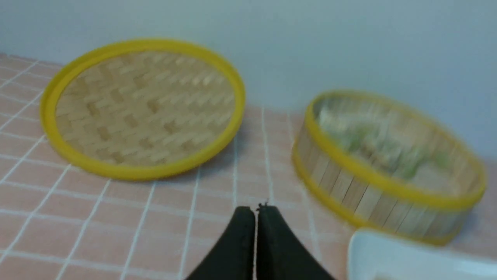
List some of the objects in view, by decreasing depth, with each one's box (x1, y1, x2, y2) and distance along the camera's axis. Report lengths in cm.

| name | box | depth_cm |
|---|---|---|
| round woven basket | [40, 39, 245, 180] | 48.4 |
| round woven basket | [292, 90, 485, 245] | 41.8 |
| white plastic container | [347, 230, 497, 280] | 38.6 |

